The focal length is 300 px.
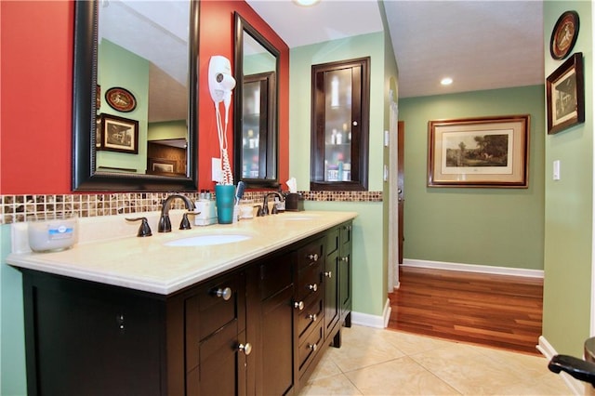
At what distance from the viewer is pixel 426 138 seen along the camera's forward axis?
4.09 metres

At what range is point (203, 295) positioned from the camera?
76cm

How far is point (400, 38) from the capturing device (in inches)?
104

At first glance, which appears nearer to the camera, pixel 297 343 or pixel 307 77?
pixel 297 343

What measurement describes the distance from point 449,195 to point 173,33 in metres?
3.76

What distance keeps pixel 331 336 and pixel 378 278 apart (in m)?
0.73

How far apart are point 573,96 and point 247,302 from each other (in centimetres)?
197

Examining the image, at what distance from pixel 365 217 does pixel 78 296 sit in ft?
6.49

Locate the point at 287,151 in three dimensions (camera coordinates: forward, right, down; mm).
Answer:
(2600, -85, -411)

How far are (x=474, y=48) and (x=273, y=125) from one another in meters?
2.06

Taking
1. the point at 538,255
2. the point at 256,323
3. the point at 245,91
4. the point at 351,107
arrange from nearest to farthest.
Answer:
the point at 256,323
the point at 245,91
the point at 351,107
the point at 538,255

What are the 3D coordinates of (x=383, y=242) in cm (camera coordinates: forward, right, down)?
(239, 69, 36)

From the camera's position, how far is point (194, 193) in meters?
1.54

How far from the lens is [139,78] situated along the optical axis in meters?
1.26

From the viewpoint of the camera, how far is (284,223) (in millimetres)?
1646

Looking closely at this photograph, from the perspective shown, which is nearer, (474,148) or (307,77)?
(307,77)

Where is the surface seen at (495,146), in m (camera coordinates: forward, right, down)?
(3.79, 2.52, -0.66)

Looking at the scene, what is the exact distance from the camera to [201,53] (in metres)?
1.58

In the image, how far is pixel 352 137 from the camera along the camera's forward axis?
244 centimetres

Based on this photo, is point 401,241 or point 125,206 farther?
point 401,241

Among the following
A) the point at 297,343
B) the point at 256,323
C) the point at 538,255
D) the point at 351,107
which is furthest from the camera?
the point at 538,255

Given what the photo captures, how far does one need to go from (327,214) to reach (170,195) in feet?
3.93

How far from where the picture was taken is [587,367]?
51cm
